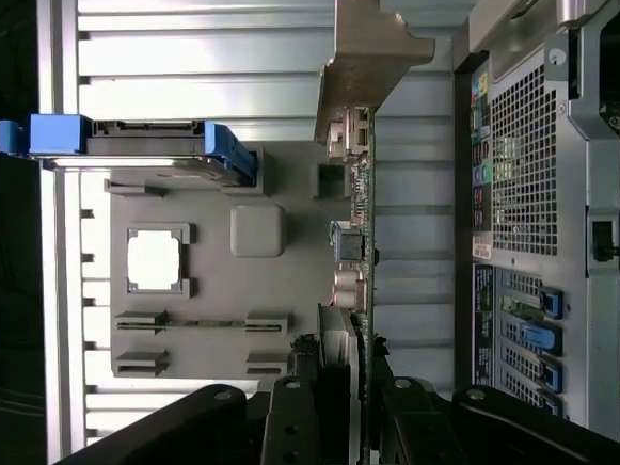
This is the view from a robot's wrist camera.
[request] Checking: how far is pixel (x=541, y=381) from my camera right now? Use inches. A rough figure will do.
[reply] That's 9 in.
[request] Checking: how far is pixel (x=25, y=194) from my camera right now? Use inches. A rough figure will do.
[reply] That's 50 in.
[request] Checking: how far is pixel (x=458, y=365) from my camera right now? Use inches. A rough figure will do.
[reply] That's 14 in.
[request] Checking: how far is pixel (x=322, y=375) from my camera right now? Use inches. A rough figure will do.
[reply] That's 5 in.
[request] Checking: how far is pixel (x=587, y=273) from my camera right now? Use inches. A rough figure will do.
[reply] That's 8 in.
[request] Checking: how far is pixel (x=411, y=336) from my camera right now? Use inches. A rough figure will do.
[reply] That's 15 in.
